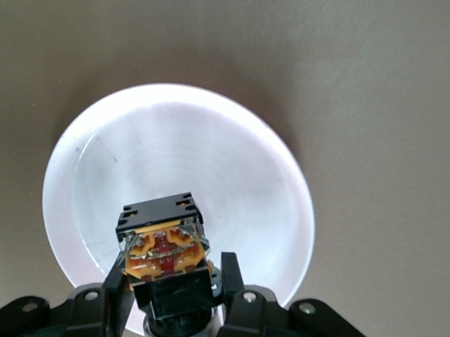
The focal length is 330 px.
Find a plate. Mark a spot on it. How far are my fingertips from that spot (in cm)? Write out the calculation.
Where the fingertips would meet: pixel (180, 271), depth ≈ 16.4 cm
Plate: pixel (152, 140), depth ≈ 21.9 cm
Ahead = object depth − fingertip depth = 21.9 − 16.4 = 5.5 cm
Right of the fingertips ≈ -2.3 cm
Down from the fingertips ≈ -6.8 cm
Distance = √(ahead² + right² + down²) = √(5.5² + (-2.3)² + (-6.8)²) = 9.0 cm
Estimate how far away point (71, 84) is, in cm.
22.5
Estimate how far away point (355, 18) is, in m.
0.184
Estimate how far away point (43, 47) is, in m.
0.222
